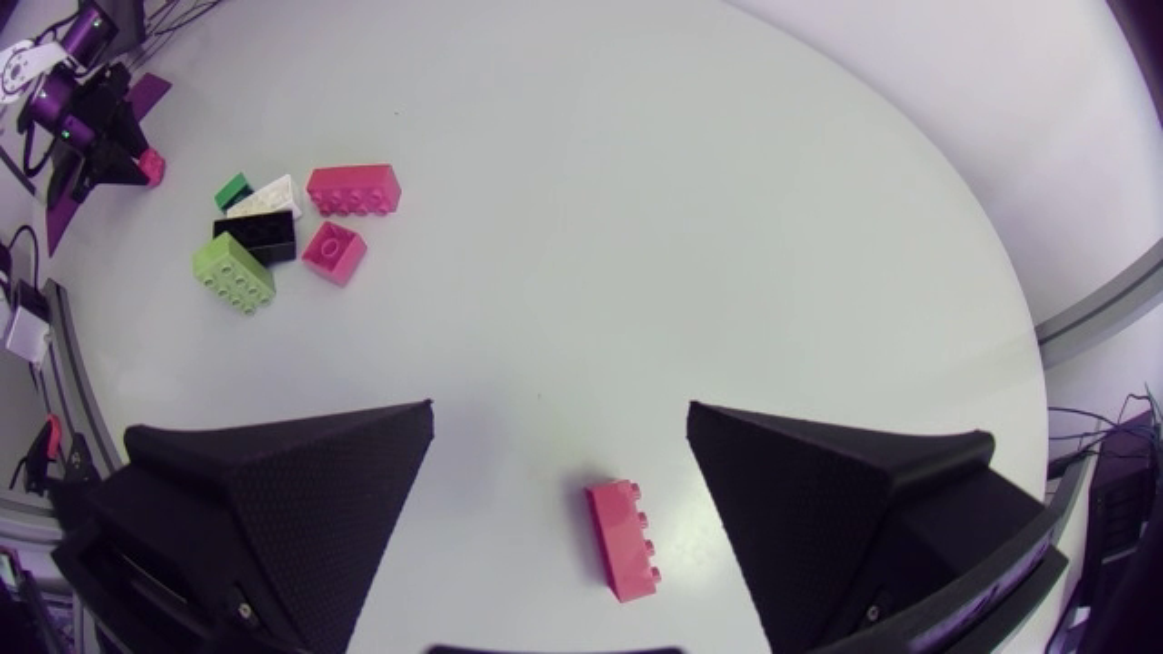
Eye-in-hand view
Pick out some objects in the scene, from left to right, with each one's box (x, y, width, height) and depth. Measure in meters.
- lime green toy brick: [193, 233, 83, 83]; 0.181 m
- black toy brick: [213, 211, 83, 56]; 0.229 m
- lime green toy brick: [214, 173, 39, 40]; 0.236 m
- red toy brick: [302, 222, 65, 65]; 0.231 m
- red toy brick: [307, 165, 95, 51]; 0.243 m
- red toy brick: [585, 480, 76, 123]; 0.168 m

